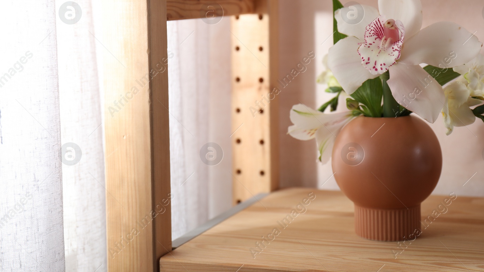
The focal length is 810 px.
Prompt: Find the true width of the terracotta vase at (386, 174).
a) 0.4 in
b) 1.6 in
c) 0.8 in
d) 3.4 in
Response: d

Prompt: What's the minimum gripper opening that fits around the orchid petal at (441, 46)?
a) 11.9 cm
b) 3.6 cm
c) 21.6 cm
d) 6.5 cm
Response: b

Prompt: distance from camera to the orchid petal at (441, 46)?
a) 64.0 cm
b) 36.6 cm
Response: a

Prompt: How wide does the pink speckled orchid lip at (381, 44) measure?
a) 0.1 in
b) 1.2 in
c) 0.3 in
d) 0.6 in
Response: b

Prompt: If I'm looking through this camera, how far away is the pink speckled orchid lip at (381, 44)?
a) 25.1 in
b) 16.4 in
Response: a

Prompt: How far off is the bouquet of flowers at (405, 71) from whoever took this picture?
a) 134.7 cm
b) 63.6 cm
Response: b

